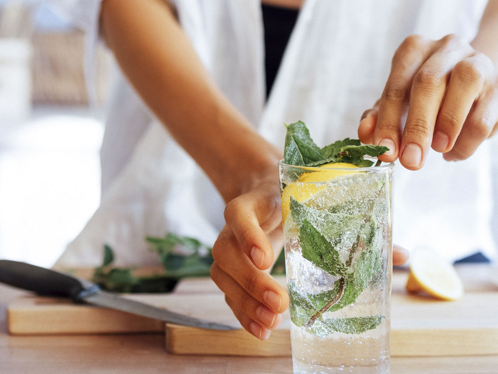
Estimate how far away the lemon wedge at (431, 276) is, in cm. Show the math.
Edge pixels: (406, 284), (462, 284)
Real size ≈ 6.1 cm
Size in the image = 462 - 406 = 56 px
Focal length ≈ 790 px
Distance = focal length * real size / size in the image = 790 * 6.1 / 56 = 86.1 cm
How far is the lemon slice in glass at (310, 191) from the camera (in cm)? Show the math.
Edge pixels: (282, 217), (354, 165)
Real size ≈ 6.9 cm
Size in the image = sqrt((354 - 282)^2 + (217 - 165)^2) = 89 px
Distance = focal length * real size / size in the image = 790 * 6.9 / 89 = 61.2 cm
